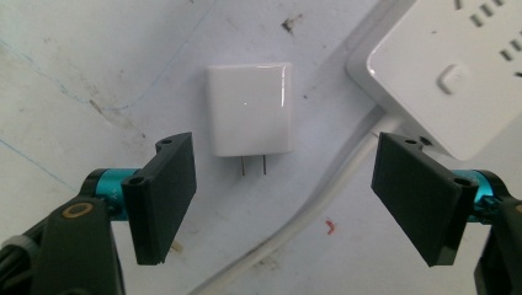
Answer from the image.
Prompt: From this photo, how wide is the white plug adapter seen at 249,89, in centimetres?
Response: 4 cm.

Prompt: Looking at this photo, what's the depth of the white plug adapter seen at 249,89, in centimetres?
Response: 14 cm.

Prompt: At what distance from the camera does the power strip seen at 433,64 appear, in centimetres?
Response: 14 cm.

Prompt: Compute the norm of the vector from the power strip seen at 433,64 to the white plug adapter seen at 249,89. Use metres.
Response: 0.10 m.

